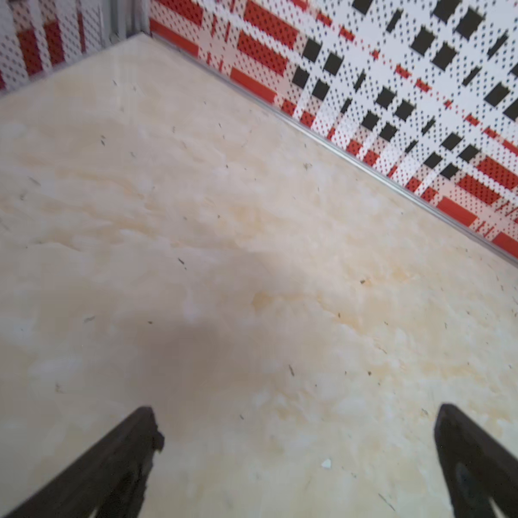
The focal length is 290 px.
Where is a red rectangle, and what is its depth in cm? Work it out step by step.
Pixel: (449, 207)
Opposite edges: (439, 201), (473, 221)
Apparent size = √((473 − 439)² + (221 − 201)²) = 39 px
Real size ≈ 6.5 cm
Distance from the camera = focal length × real size ÷ apparent size = 290 × 6.5 ÷ 39 = 48.3 cm
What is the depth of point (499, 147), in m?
0.394
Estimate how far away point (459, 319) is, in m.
0.315
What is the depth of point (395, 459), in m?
0.205
